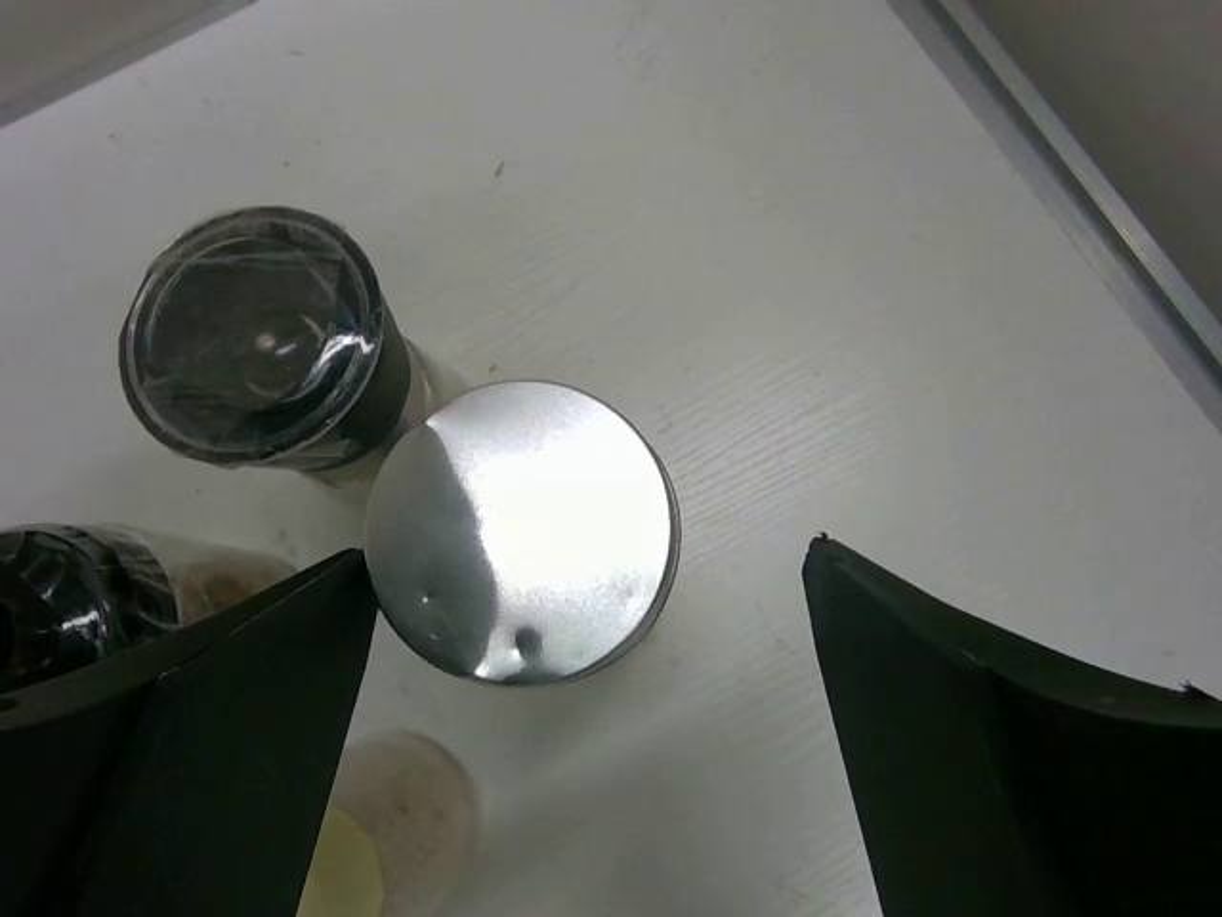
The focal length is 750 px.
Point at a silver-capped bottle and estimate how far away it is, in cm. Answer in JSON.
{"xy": [520, 530], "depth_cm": 12.5}
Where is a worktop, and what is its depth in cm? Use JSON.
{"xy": [764, 230], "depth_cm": 31.2}
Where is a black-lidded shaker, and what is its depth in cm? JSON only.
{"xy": [258, 335], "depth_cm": 17.2}
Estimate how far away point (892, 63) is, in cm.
32.7
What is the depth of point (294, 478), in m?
0.30
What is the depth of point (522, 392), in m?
0.13
